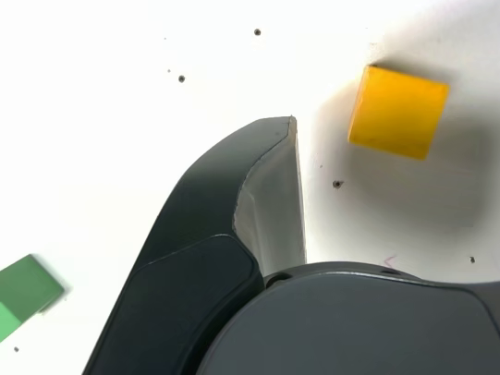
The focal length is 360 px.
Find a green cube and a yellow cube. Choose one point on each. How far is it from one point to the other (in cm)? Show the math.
Green cube: pixel (23, 295), depth ~ 26.6 cm
Yellow cube: pixel (398, 112), depth ~ 18.5 cm
Gap across the image ~ 28.4 cm
Depth gap = 26.6 - 18.5 = 8.1 cm
Straight-line distance = sqrt(gap across the image**2 + depth gap**2) = sqrt(28.4**2 + 8.1**2) = 29.5 cm
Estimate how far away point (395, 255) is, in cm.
24.0
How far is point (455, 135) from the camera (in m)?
0.216
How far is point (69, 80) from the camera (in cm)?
24.6
